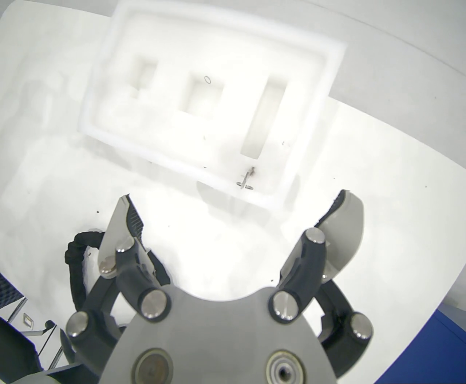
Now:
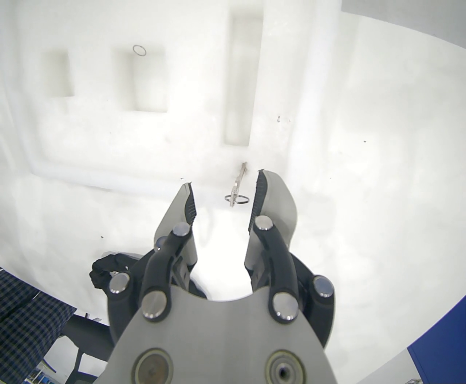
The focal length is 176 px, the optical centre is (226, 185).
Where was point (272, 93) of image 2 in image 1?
[281, 128]
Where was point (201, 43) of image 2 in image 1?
[246, 89]
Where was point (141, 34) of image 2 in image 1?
[211, 72]
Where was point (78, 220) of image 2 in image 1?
[83, 190]
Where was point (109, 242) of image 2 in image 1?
[101, 219]
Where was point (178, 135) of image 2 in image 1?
[211, 137]
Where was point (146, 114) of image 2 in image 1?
[194, 117]
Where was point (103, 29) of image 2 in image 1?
[187, 60]
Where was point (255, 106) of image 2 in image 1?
[269, 133]
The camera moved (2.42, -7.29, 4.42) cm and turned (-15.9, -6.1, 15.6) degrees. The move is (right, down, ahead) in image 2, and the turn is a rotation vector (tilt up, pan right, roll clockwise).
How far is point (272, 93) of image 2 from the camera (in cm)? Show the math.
In image 1: (281, 128)
Lens distortion: small
Without the rotation = (281, 128) rotated by (15.9, 6.1, -15.6) degrees = (284, 44)
Shift in y = 44 − 93 = -49 px
Pixels from centre = 44 − 185 = -141 px
Depth = (focal length × move down − pixels from centre × move ahead) / shift = (176 × (-7.29) − (-141) × 4.42) / (-49) = (-1283.04 − (-623.22)) / (-49) = -659.82 / (-49) = 13.5 cm
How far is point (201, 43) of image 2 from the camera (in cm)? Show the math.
In image 1: (246, 89)
Lens distortion: too large to triangulate
Depth ≈ 13.5 cm
